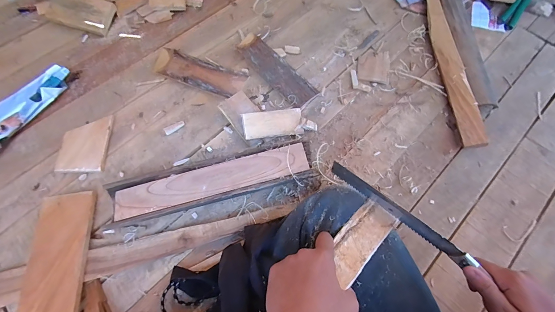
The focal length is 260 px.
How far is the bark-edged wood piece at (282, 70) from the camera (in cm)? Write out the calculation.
Edges: (242, 40), (308, 101)
Actual span ≈ 23.0 cm
Apparent span = √((308 − 242)² + (101 − 40)²) = 90 px
Depth = focal length × actual span ÷ apparent span = 260 × 23.0 ÷ 90 = 66.4 cm
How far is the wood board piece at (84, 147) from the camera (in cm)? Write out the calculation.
Edges: (54, 170), (113, 116)
Actual span ≈ 18.0 cm
Apparent span = √((113 − 54)² + (170 − 116)²) = 80 px
Depth = focal length × actual span ÷ apparent span = 260 × 18.0 ÷ 80 = 58.5 cm
